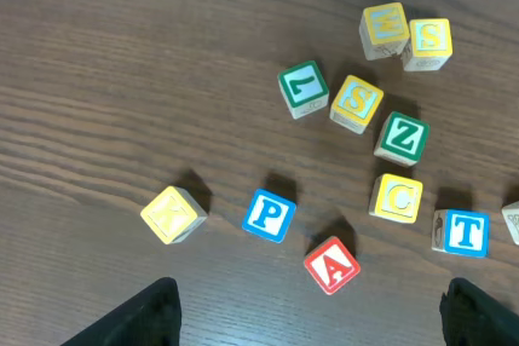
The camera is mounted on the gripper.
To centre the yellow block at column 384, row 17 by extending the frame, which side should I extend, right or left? right
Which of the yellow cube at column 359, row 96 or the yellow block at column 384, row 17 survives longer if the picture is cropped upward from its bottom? the yellow block
